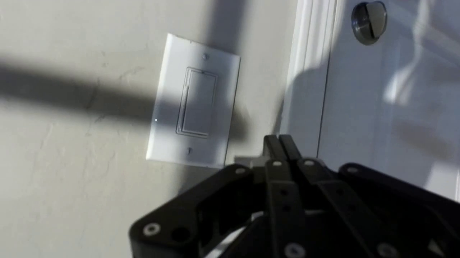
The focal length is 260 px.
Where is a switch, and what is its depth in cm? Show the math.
Position in the image: (198, 102)
Edges: (192, 135), (203, 70)
Span in pixels = sqrt((203 - 192)^2 + (135 - 70)^2) = 66 px
Real span ≈ 6.7 cm
Depth = focal length * real span / span in pixels = 260 * 6.7 / 66 = 26.4 cm
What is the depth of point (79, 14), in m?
0.223
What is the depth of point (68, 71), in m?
0.220
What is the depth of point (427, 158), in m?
0.466
